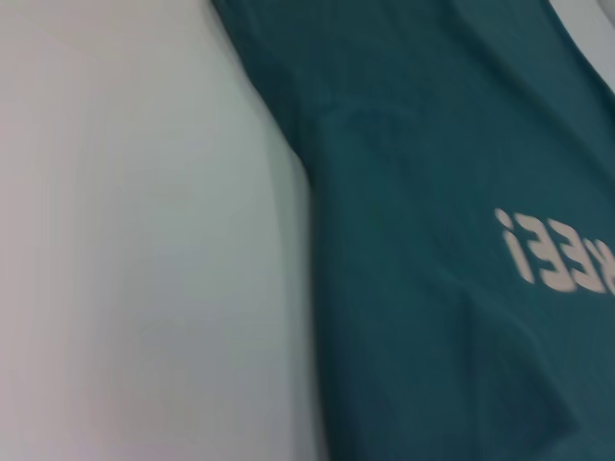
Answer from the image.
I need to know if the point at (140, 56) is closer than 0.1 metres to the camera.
no
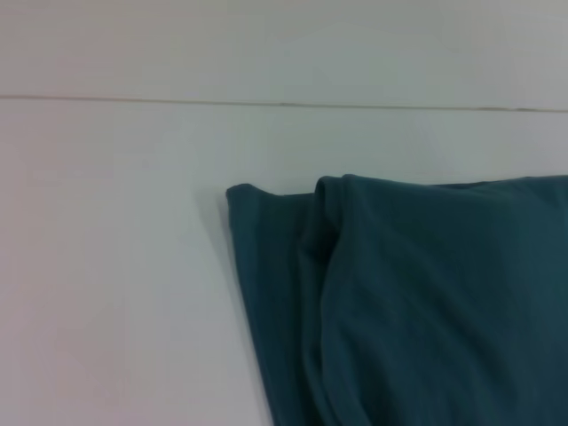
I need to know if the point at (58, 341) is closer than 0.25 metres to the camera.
yes
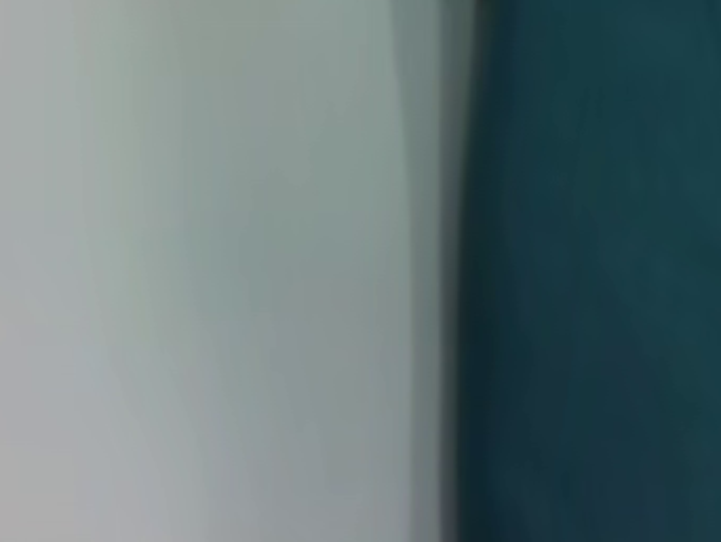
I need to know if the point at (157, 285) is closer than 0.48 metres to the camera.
yes
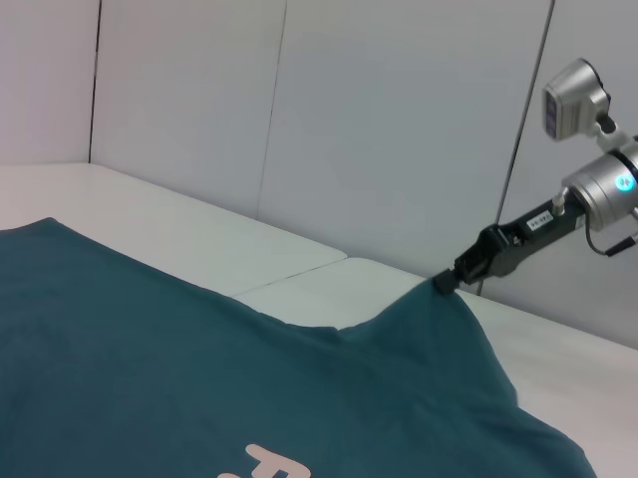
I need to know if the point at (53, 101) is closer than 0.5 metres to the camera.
no
